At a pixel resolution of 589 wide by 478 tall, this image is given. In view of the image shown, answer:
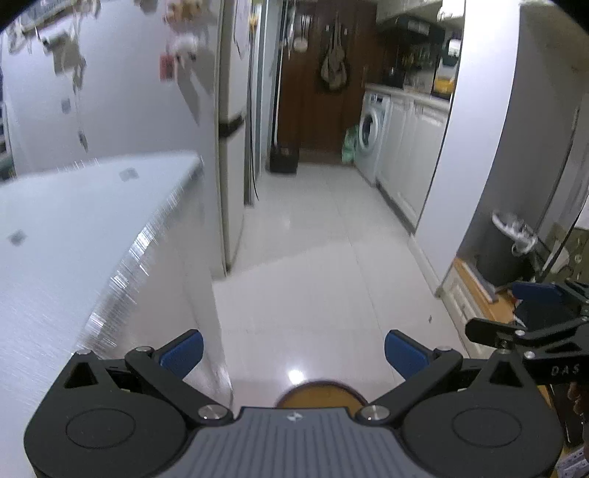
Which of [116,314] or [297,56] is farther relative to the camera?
[297,56]

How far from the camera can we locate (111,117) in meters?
0.738

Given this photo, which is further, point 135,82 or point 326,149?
point 326,149

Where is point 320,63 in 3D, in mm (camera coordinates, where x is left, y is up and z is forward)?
(-283, 2062, 2210)

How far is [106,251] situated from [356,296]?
1.144 meters

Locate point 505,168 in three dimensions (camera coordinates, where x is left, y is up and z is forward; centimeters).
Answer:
(-87.0, 40.3, 81.4)

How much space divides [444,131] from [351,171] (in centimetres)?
145.2

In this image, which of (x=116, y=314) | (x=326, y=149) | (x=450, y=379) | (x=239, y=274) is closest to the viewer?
(x=450, y=379)

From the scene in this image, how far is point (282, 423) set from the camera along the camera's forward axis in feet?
0.186

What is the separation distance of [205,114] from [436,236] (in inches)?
47.65

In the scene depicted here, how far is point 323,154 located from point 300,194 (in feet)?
3.630

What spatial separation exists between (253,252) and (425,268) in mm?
937

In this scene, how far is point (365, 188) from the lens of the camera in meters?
2.258

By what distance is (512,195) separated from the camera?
884 millimetres

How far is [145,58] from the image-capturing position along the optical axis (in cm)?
62.1

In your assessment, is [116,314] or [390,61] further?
[390,61]

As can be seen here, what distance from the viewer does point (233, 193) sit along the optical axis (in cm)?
116.5

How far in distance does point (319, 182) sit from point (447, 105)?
4.307ft

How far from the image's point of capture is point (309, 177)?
2323 millimetres

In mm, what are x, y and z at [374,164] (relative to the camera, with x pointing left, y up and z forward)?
(-705, 894, 2192)

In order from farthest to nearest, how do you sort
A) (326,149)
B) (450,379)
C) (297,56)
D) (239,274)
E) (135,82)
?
1. (326,149)
2. (297,56)
3. (239,274)
4. (135,82)
5. (450,379)

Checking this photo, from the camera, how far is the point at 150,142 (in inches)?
32.69

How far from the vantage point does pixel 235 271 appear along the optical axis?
1.308 metres
